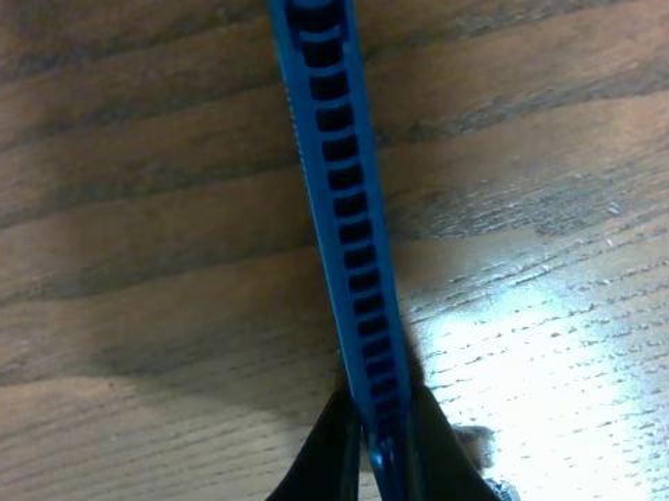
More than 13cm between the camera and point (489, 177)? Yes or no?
No
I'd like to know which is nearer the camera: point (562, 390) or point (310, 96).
Point (310, 96) is in front.
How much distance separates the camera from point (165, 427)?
Approximately 10cm.
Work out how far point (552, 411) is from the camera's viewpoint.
About 10cm from the camera.
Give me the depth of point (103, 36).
Roughly 8cm from the viewpoint.
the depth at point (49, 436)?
Point (49, 436) sits about 11cm away.
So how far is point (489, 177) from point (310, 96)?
Roughly 4cm in a straight line.
